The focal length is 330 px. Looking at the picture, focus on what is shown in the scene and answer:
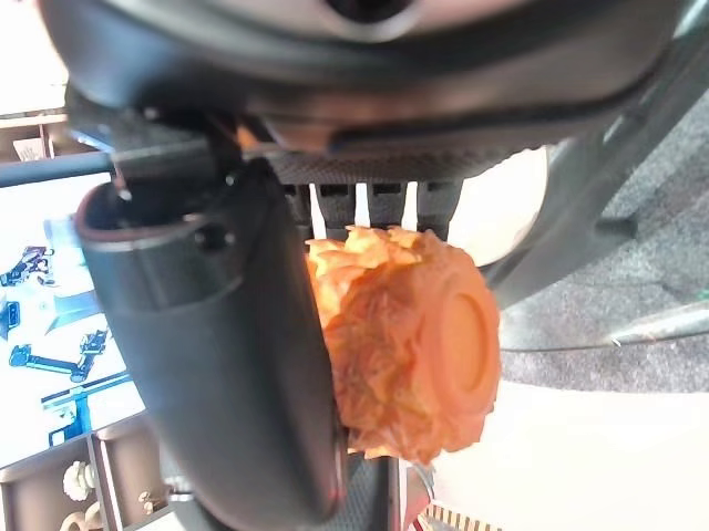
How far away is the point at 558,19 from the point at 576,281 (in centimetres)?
32.0

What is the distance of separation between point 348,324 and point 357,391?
0.02 m

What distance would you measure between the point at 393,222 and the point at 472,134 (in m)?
0.07

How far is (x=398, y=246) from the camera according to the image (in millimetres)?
109

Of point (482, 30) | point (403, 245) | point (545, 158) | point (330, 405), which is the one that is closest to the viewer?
point (482, 30)

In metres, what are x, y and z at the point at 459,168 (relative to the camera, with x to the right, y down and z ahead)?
(0.026, -0.026, 0.080)

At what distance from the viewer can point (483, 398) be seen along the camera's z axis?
0.10 meters

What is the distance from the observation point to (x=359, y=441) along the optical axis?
0.09 meters

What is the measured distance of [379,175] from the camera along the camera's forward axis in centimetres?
8.3

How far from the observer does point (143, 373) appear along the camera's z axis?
5.3cm

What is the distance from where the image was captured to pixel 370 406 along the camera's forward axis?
0.09 m

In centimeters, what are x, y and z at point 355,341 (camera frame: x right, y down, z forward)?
(0.1, 1.9, 9.4)

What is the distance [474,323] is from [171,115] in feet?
0.32

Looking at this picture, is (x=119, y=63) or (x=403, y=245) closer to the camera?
(x=119, y=63)

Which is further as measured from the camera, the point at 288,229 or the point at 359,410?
the point at 359,410

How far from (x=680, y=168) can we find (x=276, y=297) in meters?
0.29

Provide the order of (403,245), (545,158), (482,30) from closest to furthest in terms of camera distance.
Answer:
(482,30) → (403,245) → (545,158)

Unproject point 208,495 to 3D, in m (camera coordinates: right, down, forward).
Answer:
(-0.028, 0.043, 0.065)

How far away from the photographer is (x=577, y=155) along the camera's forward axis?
263mm

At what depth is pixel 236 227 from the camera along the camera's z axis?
0.05m

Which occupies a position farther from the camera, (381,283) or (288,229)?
(381,283)

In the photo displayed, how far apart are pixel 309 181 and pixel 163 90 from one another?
4.6 cm

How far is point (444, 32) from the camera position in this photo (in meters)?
0.04
